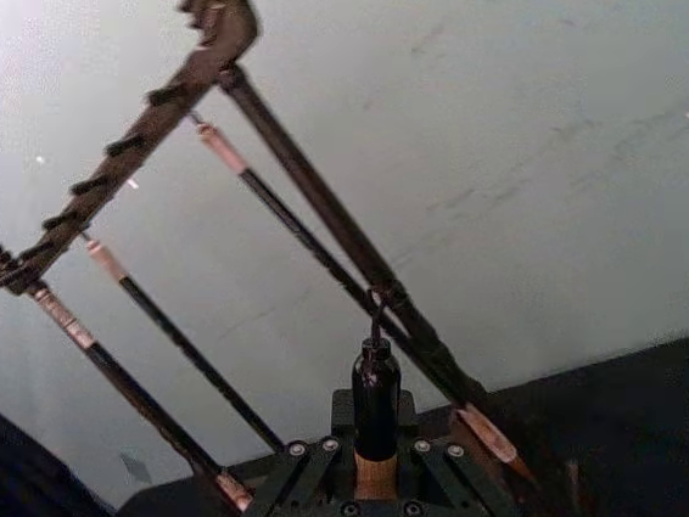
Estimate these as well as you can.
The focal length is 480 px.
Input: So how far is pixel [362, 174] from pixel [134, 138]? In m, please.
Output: 0.192 m
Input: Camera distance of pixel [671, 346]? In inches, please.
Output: 13.9 in
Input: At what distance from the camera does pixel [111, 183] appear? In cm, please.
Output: 25.7 cm
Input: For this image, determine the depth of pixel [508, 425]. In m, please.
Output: 0.251 m
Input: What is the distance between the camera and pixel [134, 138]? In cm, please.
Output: 22.9 cm
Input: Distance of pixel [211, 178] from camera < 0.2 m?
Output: nope
